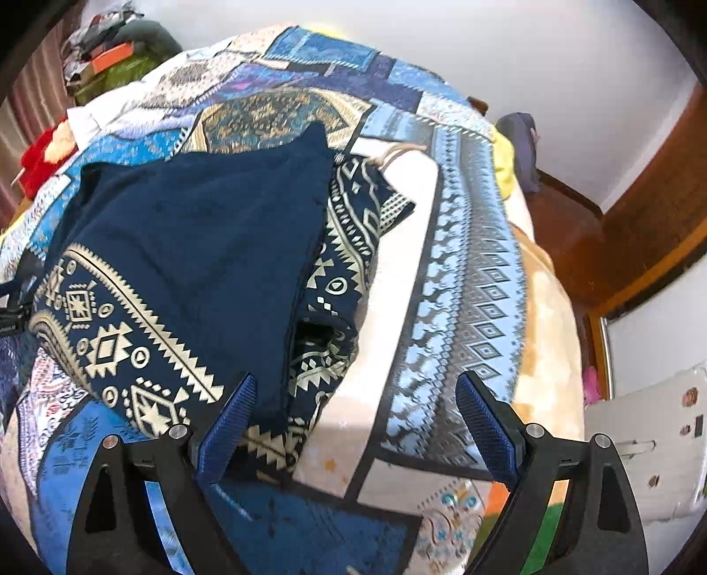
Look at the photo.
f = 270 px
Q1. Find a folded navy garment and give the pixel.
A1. (199, 248)

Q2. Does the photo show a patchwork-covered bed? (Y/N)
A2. Y

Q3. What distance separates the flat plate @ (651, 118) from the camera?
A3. This photo doesn't show any flat plate.

